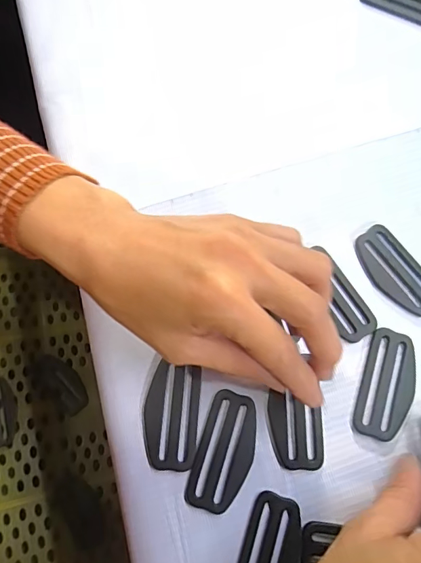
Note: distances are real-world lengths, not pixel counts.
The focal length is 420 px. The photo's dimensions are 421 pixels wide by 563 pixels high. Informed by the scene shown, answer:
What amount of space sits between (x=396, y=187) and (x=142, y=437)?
0.217 metres

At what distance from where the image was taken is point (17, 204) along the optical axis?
0.668 ft

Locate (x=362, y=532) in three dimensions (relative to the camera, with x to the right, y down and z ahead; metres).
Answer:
(0.063, 0.104, 0.182)

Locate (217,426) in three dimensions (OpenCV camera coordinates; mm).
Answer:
(4, 78, 234)

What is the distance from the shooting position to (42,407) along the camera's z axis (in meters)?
0.393

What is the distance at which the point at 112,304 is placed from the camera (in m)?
0.193

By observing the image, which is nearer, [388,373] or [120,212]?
[120,212]

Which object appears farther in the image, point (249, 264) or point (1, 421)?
point (1, 421)

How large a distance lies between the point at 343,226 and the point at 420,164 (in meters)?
0.071

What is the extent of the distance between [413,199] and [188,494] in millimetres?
220

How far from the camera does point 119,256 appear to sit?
190mm

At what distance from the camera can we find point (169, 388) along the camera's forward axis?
0.782 feet

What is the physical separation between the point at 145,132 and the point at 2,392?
264 millimetres

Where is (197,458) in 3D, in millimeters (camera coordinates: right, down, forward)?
(-7, 93, 229)

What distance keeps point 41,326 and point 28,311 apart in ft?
0.065

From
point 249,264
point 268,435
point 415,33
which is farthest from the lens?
point 415,33

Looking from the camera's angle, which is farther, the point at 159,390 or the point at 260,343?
the point at 159,390

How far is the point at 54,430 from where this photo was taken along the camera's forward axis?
1.280 feet

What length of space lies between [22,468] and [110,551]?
4.05 inches

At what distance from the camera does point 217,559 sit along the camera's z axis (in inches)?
8.66

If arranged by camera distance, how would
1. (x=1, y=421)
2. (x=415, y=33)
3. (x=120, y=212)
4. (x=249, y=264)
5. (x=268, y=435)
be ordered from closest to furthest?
(x=249, y=264), (x=120, y=212), (x=268, y=435), (x=415, y=33), (x=1, y=421)

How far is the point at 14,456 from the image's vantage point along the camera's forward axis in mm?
377

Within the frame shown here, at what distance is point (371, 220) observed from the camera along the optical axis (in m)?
0.265
